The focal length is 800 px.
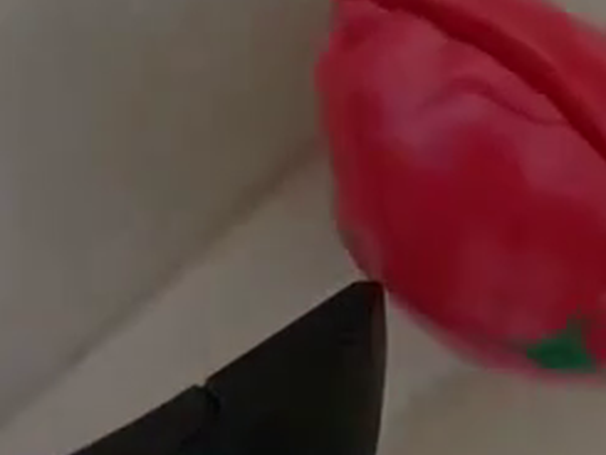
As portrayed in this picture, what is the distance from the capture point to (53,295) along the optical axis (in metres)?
0.148

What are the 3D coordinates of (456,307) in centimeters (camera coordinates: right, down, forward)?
(1.7, 0.9, 9.0)

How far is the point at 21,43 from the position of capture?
134mm

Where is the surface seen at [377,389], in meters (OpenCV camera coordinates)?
(0.010, 0.020, 0.102)

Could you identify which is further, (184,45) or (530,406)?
(530,406)

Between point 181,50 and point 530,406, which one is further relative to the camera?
point 530,406

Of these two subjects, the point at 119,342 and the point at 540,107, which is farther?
the point at 119,342

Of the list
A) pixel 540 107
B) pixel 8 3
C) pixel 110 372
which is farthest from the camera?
pixel 110 372

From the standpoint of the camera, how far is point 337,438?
87 millimetres

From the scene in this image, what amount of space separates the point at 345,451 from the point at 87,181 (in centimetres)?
7.2

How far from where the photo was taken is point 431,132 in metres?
0.086

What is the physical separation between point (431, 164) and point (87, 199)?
74 mm

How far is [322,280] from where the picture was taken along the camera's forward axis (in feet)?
0.486

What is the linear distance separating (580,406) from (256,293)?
70 millimetres

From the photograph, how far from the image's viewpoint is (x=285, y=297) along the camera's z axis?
0.149 m

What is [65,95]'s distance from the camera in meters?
0.137

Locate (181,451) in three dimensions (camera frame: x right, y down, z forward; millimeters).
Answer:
(-9, 18, 68)

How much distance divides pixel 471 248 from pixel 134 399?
8.8cm

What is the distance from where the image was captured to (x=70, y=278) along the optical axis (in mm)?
147

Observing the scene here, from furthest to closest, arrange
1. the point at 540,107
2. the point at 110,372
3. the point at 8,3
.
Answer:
1. the point at 110,372
2. the point at 8,3
3. the point at 540,107

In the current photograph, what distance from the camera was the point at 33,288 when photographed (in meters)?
0.148

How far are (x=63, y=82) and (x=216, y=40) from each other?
0.024m
